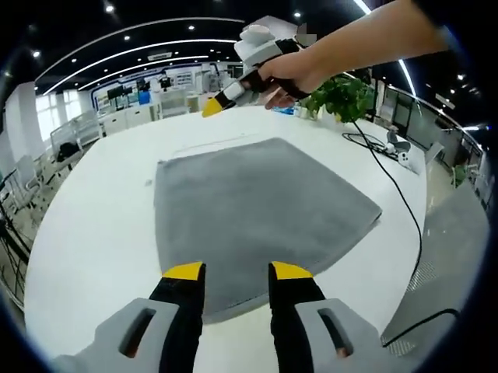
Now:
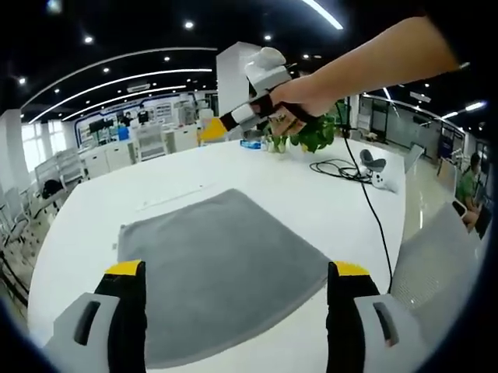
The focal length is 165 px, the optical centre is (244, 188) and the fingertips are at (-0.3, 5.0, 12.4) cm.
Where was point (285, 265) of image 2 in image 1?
[339, 202]
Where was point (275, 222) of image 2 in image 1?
[323, 167]
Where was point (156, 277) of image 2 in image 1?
[206, 207]
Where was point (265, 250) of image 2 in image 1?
[319, 188]
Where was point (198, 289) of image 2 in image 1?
[254, 217]
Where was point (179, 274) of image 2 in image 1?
[233, 203]
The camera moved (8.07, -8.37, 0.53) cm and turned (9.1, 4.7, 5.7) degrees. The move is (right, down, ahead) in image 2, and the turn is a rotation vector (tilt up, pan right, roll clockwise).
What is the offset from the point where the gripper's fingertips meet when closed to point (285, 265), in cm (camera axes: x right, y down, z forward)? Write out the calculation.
Match in image 1: (339, 202)
Lens distortion: too large to triangulate
Depth by eye: about 26.2 cm
Right of the camera: about 7.2 cm
Down from the camera: about 13.5 cm
Offset = (right, down, depth) - fingertips = (7.2, 13.5, 26.2) - (-0.3, 5.0, 12.4) = (7.5, 8.5, 13.8) cm
Would the fingertips close on that exact spot? no
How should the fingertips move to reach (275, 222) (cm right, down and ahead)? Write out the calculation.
Match in image 1: (323, 167)
Lens distortion: too large to triangulate
Depth by eye: about 37.3 cm
Right of the camera: about 7.1 cm
Down from the camera: about 7.9 cm
Offset = (right, down, depth) - fingertips = (7.1, 7.9, 37.3) - (-0.3, 5.0, 12.4) = (7.4, 2.9, 24.9) cm
Would the fingertips close on that exact spot? no
